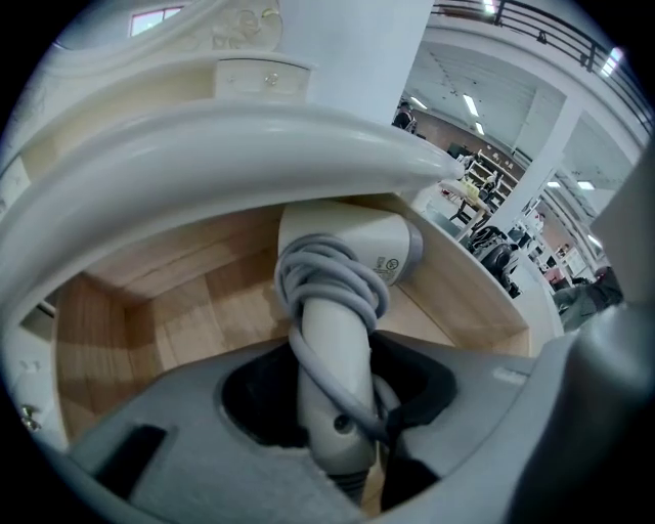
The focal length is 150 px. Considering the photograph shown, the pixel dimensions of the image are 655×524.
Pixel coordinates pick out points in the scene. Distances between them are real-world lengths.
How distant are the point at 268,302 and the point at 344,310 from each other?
8.8 cm

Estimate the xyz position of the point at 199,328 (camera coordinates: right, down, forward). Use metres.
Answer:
(-0.115, 0.058, 0.104)

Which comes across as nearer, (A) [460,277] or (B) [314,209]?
(B) [314,209]

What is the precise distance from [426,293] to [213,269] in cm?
23.4

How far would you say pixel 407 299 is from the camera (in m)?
0.167

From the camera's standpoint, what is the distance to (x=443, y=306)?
0.497 ft

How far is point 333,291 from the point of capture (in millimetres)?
82

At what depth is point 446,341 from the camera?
14.7 centimetres

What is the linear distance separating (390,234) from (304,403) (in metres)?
0.119

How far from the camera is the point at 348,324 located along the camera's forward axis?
0.255 ft

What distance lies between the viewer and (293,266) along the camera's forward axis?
9.5 centimetres

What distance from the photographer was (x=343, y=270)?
0.086 metres

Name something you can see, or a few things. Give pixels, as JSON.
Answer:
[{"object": "wooden drawer floor", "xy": [175, 308]}]

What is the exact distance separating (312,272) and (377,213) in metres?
0.071

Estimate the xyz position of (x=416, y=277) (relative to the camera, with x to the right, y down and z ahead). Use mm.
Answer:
(98, 19, 165)

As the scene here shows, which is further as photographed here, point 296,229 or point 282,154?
point 296,229

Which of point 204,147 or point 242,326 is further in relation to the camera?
point 242,326

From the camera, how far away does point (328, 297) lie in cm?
8.3
